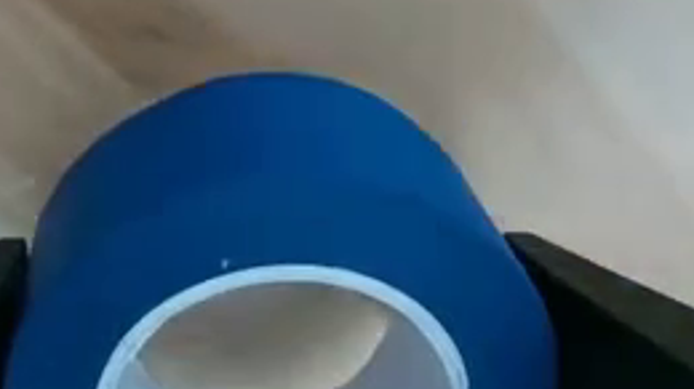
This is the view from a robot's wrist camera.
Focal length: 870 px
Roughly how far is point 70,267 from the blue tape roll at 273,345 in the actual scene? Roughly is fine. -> It comes to 6 cm.
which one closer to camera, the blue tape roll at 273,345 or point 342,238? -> Point 342,238 is the nearer one.
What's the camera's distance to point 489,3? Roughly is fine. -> I'd say 11 cm.
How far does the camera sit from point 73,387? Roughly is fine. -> Somewhere near 8 cm.
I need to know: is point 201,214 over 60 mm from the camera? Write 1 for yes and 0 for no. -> 1
